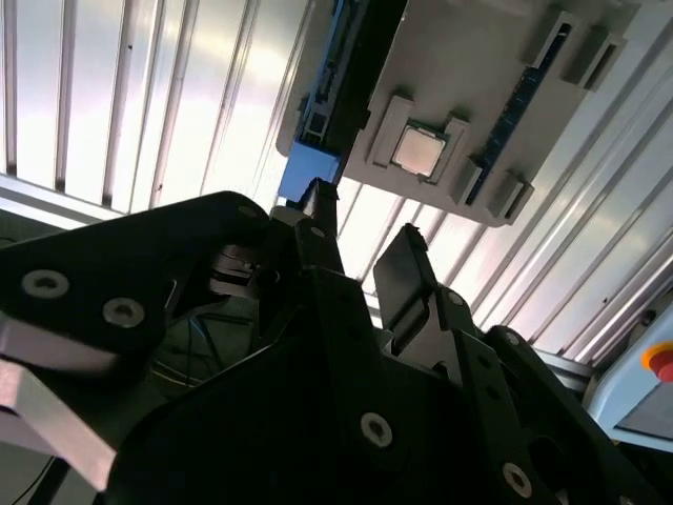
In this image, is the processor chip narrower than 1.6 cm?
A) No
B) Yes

A) No

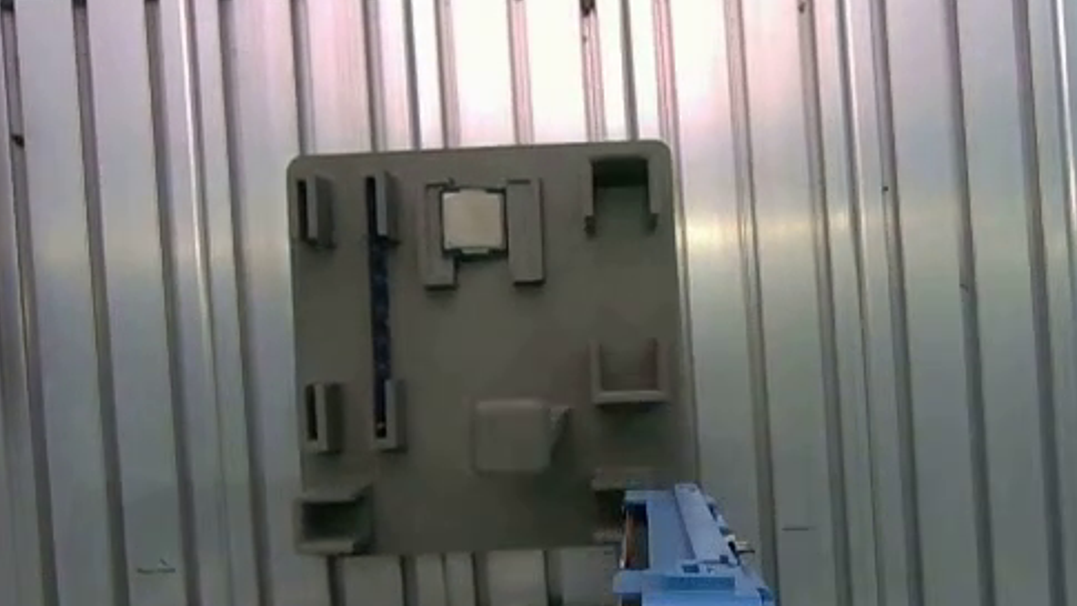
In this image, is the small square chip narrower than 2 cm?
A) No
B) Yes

A) No

